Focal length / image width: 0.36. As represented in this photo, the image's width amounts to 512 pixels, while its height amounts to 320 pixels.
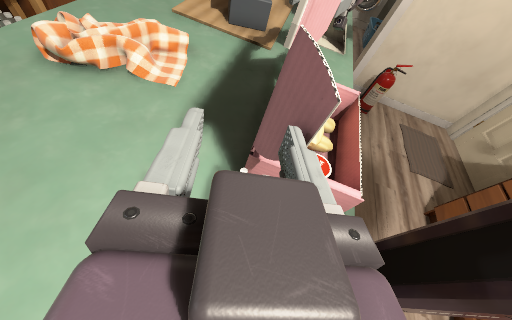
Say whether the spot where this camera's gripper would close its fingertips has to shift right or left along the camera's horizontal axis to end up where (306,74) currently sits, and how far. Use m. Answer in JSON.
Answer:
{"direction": "right", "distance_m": 0.046}

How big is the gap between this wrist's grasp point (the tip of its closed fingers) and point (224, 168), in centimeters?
17.1

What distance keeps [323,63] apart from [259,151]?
0.432ft

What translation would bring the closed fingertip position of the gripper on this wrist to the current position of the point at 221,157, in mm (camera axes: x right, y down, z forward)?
(-47, 17, 173)

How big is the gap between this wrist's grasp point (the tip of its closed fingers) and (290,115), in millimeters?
46

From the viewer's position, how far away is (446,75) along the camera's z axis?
185.6 cm

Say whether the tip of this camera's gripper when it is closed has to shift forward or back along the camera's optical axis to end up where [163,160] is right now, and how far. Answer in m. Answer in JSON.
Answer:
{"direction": "back", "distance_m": 0.061}

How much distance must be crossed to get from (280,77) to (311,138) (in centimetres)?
6.2

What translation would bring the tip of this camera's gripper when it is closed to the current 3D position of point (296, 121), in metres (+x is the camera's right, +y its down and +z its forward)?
(0.043, -0.011, 0.011)

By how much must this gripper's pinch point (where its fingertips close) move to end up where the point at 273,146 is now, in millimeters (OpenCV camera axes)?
(28, 7, 55)

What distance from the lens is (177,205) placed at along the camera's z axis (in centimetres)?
6.9

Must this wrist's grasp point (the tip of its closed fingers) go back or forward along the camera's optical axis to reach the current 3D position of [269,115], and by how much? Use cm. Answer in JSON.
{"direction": "forward", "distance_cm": 4.8}

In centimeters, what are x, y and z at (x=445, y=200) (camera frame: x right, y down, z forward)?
(152.9, 32.7, 161.8)

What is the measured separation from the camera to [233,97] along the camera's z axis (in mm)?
417

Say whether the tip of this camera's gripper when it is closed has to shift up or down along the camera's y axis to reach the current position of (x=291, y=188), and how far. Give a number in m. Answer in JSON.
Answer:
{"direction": "down", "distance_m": 0.029}

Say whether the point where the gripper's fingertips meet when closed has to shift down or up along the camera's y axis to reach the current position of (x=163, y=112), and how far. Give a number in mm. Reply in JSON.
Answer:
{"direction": "up", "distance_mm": 62}

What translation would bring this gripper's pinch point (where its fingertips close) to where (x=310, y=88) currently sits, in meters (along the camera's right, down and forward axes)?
(0.049, -0.030, -0.011)

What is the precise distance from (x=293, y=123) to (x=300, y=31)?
0.067 metres

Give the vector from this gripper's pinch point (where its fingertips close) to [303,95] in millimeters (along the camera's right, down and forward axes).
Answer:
(46, -28, -3)

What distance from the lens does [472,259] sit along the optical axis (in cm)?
51.8
